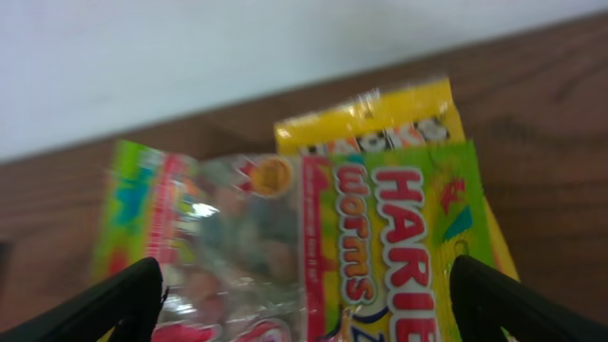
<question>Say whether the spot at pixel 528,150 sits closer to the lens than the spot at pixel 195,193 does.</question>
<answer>no</answer>
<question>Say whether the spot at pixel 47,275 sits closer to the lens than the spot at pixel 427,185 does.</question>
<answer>no</answer>
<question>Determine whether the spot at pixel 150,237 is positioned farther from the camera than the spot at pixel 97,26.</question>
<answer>no</answer>
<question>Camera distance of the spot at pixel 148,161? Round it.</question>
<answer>approximately 0.16 metres</answer>
